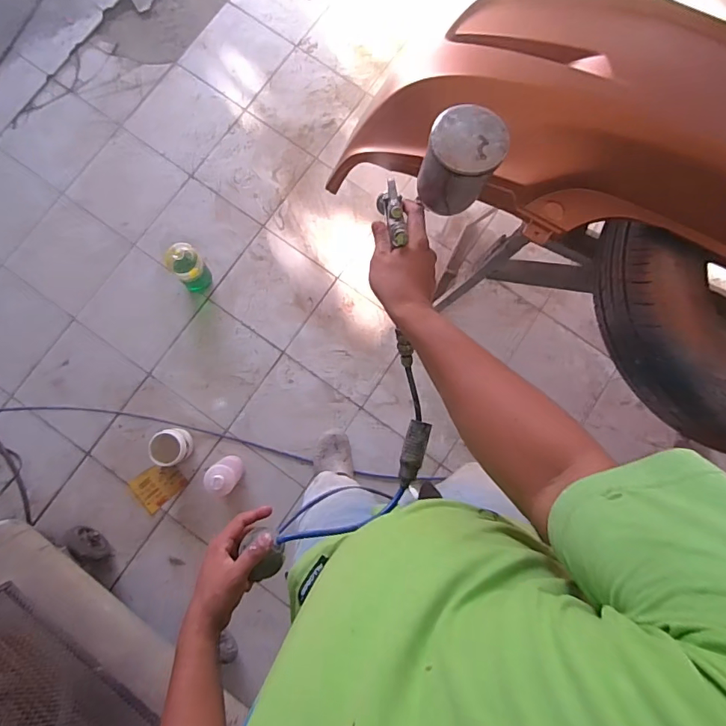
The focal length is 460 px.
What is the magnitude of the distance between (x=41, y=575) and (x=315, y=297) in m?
1.066

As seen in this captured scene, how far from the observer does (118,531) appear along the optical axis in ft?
4.523

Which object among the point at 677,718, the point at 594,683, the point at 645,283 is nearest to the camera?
the point at 677,718

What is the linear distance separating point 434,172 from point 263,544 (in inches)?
18.63

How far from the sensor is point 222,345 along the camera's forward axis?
148.7 centimetres

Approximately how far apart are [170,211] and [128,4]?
0.924m

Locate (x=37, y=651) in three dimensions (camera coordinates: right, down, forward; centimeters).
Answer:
(-61.7, 54.1, 83.9)

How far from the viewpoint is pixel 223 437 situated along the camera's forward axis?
4.755ft

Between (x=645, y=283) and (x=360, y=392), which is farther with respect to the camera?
(x=360, y=392)

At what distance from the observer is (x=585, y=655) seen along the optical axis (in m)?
0.235

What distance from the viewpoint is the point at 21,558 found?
1.030 meters

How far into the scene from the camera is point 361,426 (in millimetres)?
1512

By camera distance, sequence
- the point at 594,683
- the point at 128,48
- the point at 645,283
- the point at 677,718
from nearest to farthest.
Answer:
the point at 677,718
the point at 594,683
the point at 645,283
the point at 128,48

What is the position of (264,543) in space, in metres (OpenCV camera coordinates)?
(-0.122, 0.213, 0.554)

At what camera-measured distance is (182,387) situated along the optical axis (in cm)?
145.6

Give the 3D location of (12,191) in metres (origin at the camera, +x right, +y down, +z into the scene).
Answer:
(-1.208, -0.593, 1.425)

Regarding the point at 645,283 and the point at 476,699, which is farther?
the point at 645,283

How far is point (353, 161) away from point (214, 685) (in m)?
0.753

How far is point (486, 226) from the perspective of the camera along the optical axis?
1642mm

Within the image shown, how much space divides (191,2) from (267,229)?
1027 mm

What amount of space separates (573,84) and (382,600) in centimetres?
93.5

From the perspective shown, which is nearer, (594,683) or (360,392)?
(594,683)

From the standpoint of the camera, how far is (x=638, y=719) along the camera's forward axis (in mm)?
204
